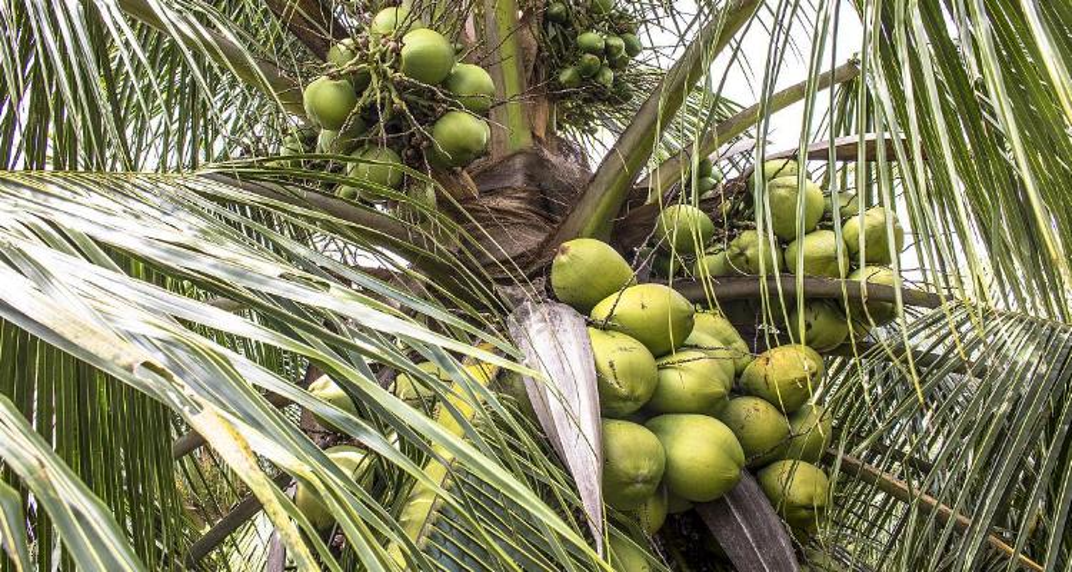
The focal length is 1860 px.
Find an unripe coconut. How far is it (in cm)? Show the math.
Pixel: (648, 316)
Endpoints: (595, 306), (691, 323)
Size in the image = √((691 - 595)² + (323 - 306)²) = 97 px
Real size ≈ 20.5 cm
Depth = focal length × real size / size in the image = 1860 × 20.5 / 97 = 393.1 cm
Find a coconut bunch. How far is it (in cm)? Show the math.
Pixel: (691, 396)
Endpoints: (553, 262), (814, 519)
Size in the image = √((814 - 553)² + (519 - 262)²) = 366 px
Real size ≈ 77.1 cm
Depth = focal length × real size / size in the image = 1860 × 77.1 / 366 = 391.8 cm
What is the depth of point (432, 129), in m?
4.24
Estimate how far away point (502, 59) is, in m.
4.73
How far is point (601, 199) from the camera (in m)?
4.31
